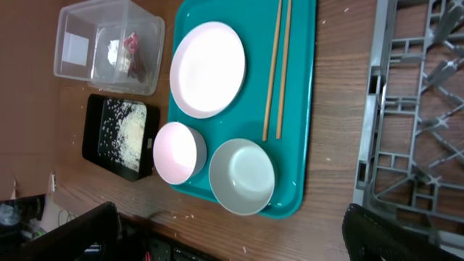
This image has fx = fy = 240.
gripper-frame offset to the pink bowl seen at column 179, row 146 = Left: 10.8 cm, down: 16.5 cm, forward: 36.1 cm.
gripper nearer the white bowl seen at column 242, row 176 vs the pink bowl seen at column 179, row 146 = The white bowl.
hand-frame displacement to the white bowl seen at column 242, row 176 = Right: 2.0 cm, down: 17.7 cm, forward: 27.2 cm.
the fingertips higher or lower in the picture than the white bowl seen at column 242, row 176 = Lower.
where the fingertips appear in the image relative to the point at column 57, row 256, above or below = Above.
